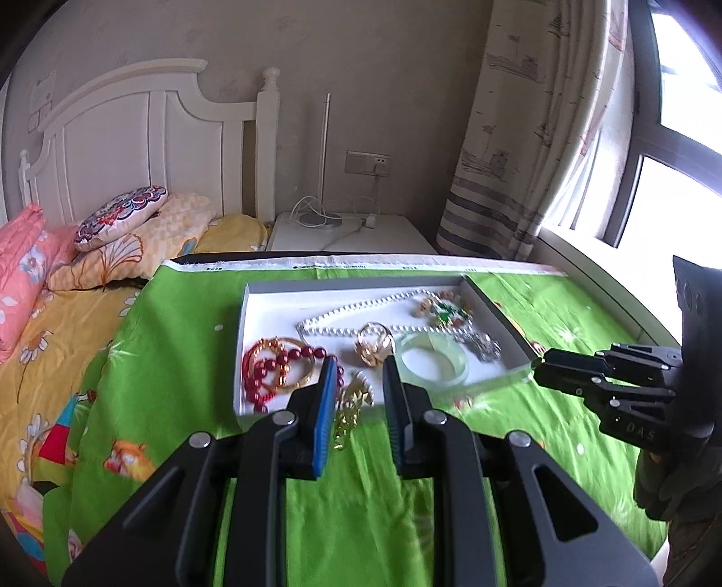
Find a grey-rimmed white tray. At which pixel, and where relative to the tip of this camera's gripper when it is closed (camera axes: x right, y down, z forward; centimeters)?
[242,343], offset (-10.8, 0.8, 10.6)

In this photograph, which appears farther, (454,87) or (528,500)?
(454,87)

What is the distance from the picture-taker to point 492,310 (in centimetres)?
31.9

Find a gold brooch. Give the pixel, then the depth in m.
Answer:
[375,345], 0.260 m

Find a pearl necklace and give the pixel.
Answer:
(344,331)

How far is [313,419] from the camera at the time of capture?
76 millimetres

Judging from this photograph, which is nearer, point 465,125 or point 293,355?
point 293,355

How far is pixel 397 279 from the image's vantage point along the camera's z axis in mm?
349

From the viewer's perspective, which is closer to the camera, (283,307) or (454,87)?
(283,307)

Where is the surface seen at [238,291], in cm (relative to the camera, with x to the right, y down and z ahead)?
(-15.5, -0.7, 33.1)

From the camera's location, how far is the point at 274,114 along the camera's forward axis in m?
0.760

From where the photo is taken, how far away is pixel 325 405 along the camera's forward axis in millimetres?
84

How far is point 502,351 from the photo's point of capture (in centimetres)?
28.8

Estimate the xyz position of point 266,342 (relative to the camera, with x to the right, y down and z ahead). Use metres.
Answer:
(-0.088, 0.043, 0.251)

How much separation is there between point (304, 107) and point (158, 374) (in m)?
0.945

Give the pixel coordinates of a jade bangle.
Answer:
[433,359]

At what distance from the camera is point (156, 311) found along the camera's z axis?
265mm

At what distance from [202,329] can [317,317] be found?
12.9 centimetres

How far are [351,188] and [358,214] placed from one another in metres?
0.104

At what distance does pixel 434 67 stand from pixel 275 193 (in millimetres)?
789

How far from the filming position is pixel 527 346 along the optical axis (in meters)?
0.262

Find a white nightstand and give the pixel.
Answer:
[352,235]
